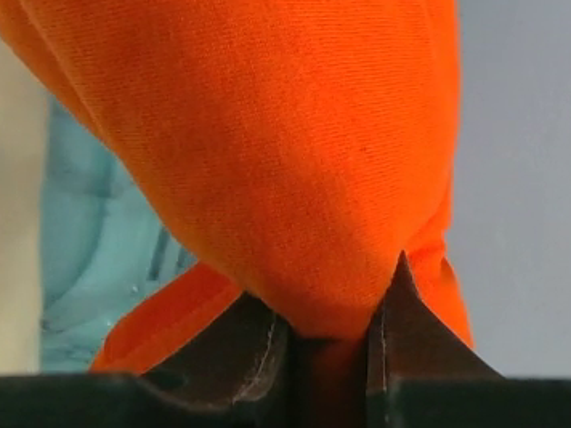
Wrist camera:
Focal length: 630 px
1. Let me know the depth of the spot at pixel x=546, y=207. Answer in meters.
The depth is 0.269 m.
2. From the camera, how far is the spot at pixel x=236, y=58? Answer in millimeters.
Somewhere near 88 mm.
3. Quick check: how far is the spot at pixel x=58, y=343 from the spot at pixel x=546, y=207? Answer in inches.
Roughly 9.8 in.
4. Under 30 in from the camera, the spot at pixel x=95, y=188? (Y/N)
Y
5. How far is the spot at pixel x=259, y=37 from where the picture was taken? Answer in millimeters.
88 mm.
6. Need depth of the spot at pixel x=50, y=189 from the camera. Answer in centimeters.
29.7 cm or so.
